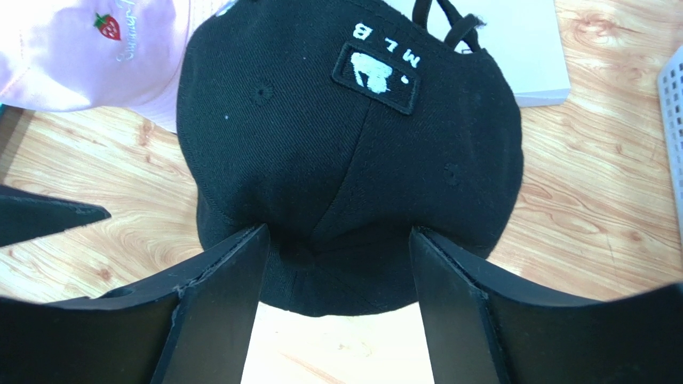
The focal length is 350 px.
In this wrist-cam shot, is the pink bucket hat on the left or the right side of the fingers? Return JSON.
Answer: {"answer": "left"}
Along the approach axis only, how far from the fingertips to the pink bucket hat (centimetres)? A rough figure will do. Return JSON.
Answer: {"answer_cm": 12}
